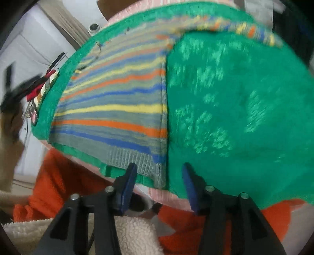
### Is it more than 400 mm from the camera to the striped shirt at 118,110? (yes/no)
No.

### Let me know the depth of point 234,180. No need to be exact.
About 90 mm.

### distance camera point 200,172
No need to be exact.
About 106 mm.

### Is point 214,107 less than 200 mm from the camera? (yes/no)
Yes.

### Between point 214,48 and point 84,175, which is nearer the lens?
Point 214,48.

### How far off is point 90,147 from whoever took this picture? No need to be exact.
About 169 mm.

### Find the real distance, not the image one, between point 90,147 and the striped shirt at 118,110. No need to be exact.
About 74 mm.

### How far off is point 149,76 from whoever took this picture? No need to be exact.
About 157 mm.

